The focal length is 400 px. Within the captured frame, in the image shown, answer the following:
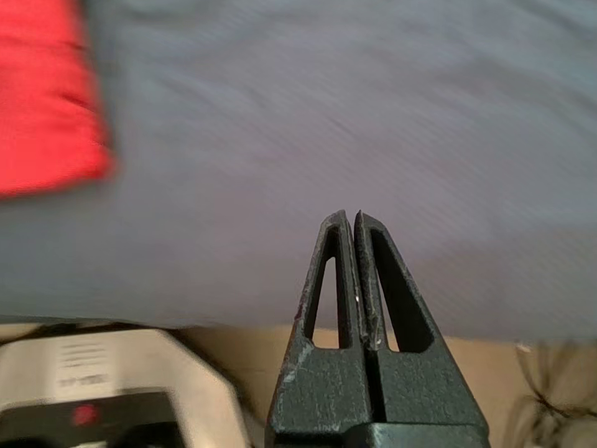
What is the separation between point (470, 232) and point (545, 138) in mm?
111

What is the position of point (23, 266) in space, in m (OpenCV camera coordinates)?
(-0.234, 0.036, 0.350)

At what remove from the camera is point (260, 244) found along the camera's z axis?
1.142 feet

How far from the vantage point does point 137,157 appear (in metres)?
0.35

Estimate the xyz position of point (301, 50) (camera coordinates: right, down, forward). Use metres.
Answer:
(0.003, -0.163, 0.376)

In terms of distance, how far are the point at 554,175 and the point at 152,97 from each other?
1.196 feet

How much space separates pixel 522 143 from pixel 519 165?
0.067 ft

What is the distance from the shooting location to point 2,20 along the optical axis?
327 mm

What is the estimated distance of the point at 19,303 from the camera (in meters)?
0.36

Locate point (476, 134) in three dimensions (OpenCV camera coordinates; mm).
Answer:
(160, -80, 353)

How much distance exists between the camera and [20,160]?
0.33 m

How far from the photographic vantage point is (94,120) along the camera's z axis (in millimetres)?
346

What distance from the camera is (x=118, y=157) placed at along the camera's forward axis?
35.1 cm

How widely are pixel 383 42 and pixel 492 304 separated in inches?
10.16

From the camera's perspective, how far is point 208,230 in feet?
1.14

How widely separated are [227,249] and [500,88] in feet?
0.94

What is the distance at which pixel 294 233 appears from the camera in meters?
0.35

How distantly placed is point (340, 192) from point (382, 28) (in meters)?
0.16
